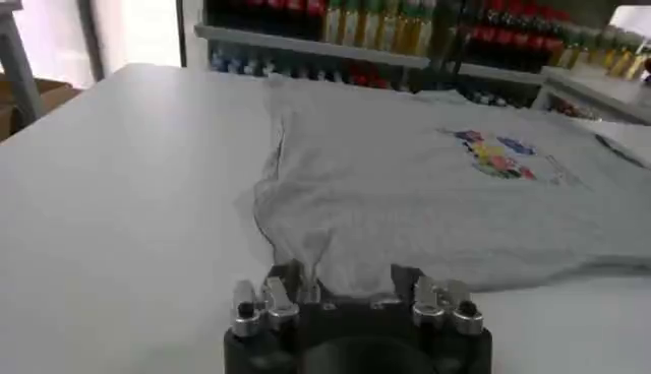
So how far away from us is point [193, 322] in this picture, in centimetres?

It's 19.2 centimetres away.

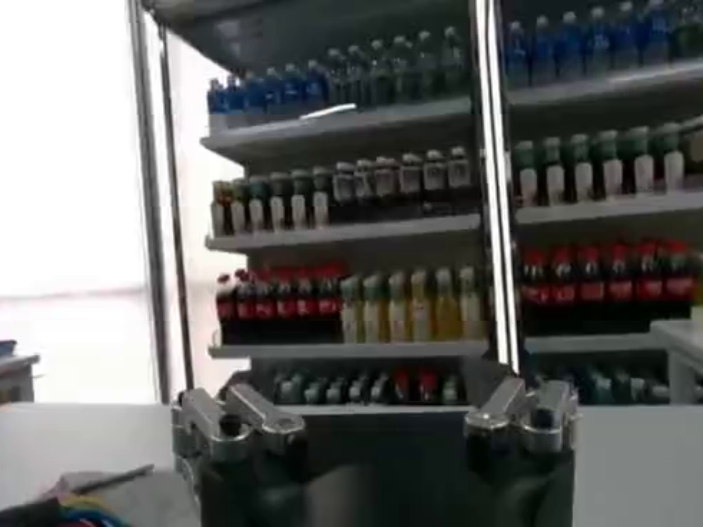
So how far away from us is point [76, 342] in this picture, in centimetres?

It's 252.8 centimetres away.

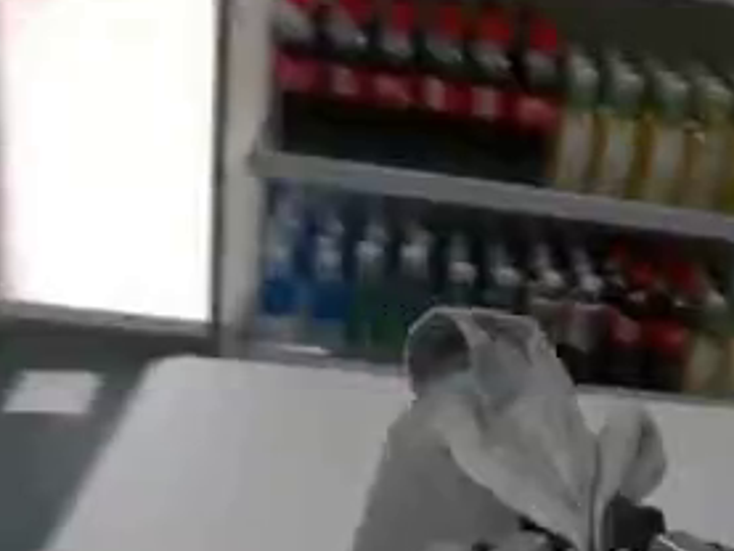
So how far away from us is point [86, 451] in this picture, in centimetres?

It's 179.1 centimetres away.

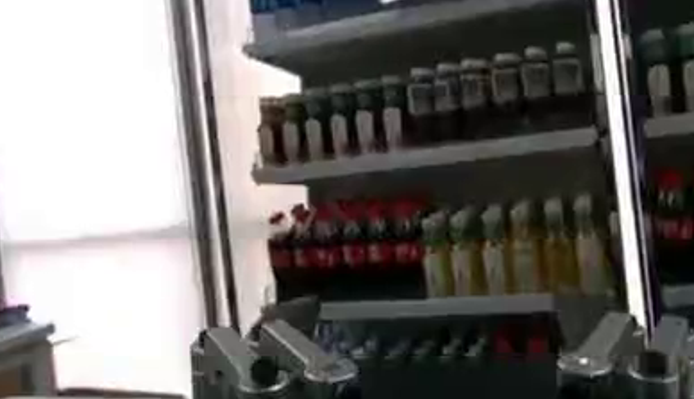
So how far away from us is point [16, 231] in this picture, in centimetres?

It's 297.7 centimetres away.

